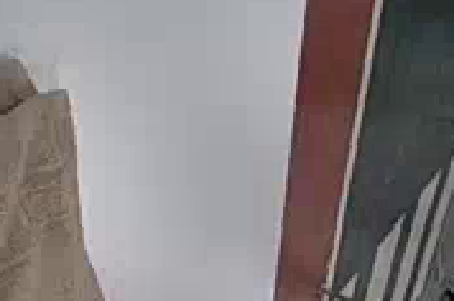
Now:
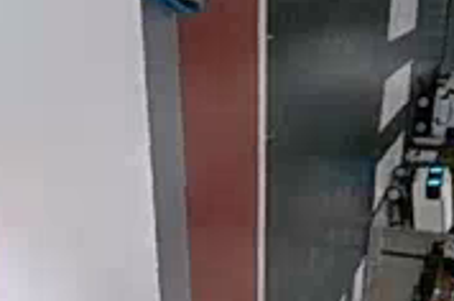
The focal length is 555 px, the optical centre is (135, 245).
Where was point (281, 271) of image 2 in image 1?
[376, 139]
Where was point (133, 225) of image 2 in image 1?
[282, 7]
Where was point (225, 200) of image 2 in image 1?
[330, 52]
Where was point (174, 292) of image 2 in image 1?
hidden
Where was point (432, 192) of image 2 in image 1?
out of view
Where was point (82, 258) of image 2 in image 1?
[232, 31]
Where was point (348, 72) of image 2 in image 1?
out of view
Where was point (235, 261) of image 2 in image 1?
[330, 121]
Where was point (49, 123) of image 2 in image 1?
out of view
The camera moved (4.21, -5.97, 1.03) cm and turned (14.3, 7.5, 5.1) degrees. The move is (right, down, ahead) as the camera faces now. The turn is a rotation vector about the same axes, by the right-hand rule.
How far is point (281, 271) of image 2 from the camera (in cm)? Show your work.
In image 1: (376, 139)
Lens distortion: small
With the camera's turn undone = (376, 139) rotated by (-14.3, -7.5, -5.1) degrees = (286, 264)
Shift in y = 264 - 271 = -7 px, too small to triangulate
Depth by eye ≈ 370.8 cm
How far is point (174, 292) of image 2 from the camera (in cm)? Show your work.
In image 1: hidden, so can't triangulate
Depth by eye ≈ 235.6 cm
